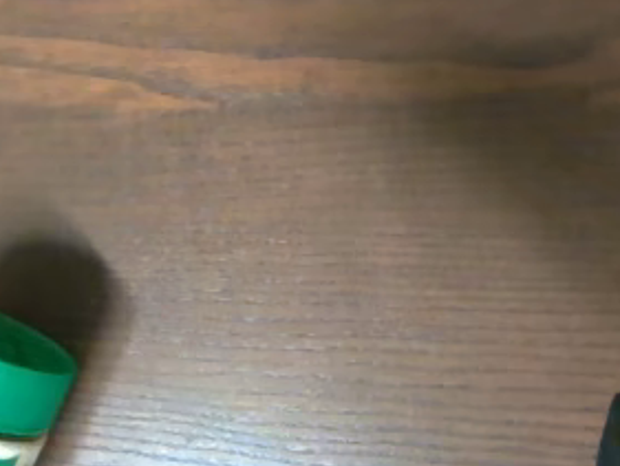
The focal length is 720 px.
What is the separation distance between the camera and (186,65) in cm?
28.8

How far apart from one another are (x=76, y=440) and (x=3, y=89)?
150 mm

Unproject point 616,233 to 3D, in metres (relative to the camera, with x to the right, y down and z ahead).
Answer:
(0.107, 0.000, 0.265)

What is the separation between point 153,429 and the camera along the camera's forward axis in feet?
0.89

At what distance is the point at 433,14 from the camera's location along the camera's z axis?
0.922ft

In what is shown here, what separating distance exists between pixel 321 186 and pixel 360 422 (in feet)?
0.29

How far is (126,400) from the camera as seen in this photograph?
274 millimetres

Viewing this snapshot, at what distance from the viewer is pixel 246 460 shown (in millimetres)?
267

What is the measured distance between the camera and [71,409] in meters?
0.28

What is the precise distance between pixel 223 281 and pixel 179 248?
0.072ft

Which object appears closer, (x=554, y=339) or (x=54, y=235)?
(x=554, y=339)

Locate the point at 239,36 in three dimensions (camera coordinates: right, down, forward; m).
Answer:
(-0.029, -0.080, 0.288)

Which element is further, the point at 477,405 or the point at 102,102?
the point at 102,102

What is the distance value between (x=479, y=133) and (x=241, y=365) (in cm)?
12.4

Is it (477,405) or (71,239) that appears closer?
(477,405)

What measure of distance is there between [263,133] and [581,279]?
0.13 metres

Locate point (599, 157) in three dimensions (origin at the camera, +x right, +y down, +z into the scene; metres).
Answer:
(0.102, -0.027, 0.269)

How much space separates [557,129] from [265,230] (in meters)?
0.11

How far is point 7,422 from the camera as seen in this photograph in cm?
22.7

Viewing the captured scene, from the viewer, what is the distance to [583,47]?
0.27 m

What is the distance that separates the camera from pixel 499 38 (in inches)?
10.93
